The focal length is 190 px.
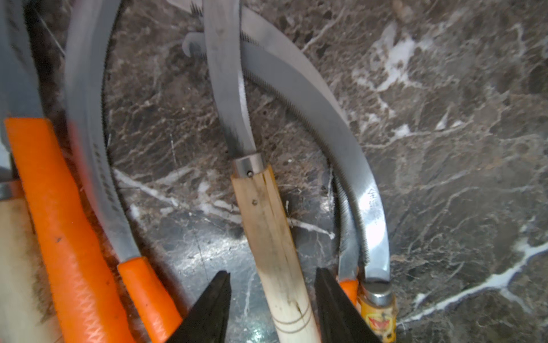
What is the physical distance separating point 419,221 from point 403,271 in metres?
0.04

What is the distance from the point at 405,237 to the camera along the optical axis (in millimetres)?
122

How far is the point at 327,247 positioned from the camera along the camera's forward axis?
0.12 meters

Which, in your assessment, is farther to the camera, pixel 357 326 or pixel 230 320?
pixel 230 320

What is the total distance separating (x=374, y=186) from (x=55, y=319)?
187 mm

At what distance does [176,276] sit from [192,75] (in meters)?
0.11

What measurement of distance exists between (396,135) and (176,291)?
0.521ft

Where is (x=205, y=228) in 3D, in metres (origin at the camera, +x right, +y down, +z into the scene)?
(-0.040, 0.032, 0.113)

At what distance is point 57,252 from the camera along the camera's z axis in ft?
0.31

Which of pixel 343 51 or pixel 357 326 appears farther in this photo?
pixel 343 51

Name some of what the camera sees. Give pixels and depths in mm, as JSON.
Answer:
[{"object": "steel collar", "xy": [249, 166], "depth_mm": 88}]

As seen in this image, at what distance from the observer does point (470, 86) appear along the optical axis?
10.2cm

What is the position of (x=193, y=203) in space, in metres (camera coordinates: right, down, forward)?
(-0.045, 0.017, 0.109)

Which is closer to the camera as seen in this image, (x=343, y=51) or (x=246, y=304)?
(x=343, y=51)

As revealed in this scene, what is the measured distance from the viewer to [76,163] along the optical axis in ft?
0.32

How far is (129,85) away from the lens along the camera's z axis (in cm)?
9.3

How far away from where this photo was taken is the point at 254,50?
0.09 metres

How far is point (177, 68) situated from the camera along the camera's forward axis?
0.09 m
